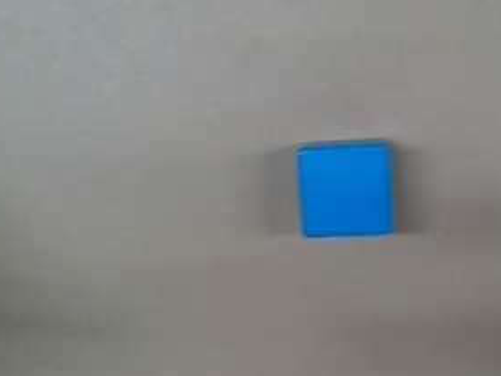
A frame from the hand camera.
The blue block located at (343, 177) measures 5 cm across.
